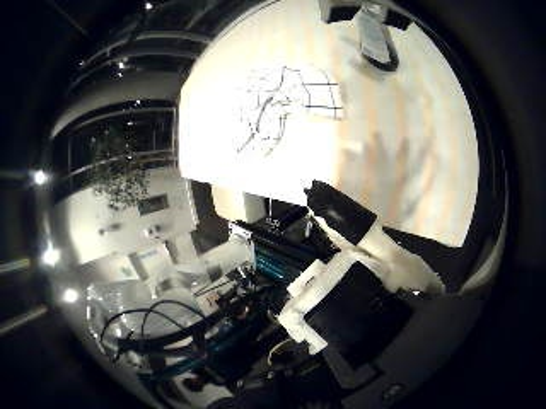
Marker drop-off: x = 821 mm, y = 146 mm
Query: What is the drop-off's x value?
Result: 821 mm
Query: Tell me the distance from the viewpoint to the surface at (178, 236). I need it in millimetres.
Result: 2804
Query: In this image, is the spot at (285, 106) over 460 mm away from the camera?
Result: No.
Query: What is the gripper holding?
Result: Nothing that can be clearly seen
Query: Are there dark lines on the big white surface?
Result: Yes, there are dark, scribbled lines on it.
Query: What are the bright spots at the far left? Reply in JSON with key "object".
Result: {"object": "lights"}
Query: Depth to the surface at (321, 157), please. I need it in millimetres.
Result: 282
